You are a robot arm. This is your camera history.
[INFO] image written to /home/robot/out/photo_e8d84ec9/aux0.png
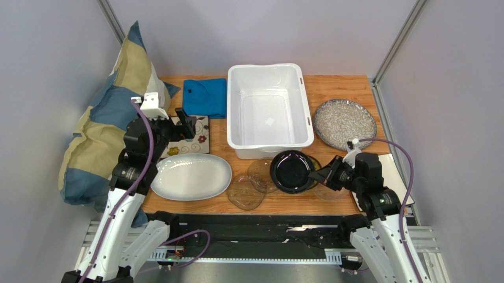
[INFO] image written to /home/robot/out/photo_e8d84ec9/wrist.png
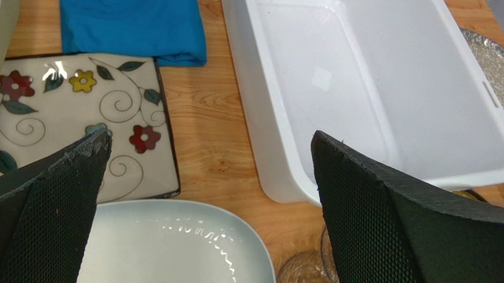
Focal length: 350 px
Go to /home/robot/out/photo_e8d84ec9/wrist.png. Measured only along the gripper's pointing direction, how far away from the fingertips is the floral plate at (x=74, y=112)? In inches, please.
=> 7.4
